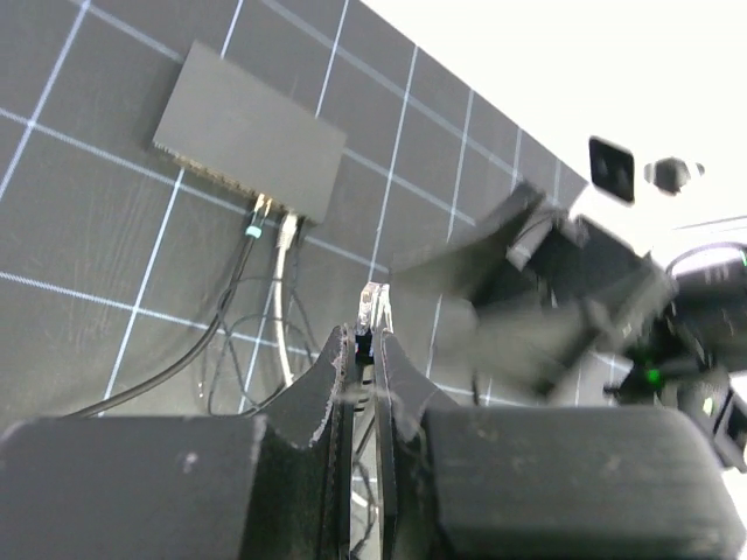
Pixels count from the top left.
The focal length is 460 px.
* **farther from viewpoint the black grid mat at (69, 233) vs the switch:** the switch
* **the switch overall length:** 0.154 meters
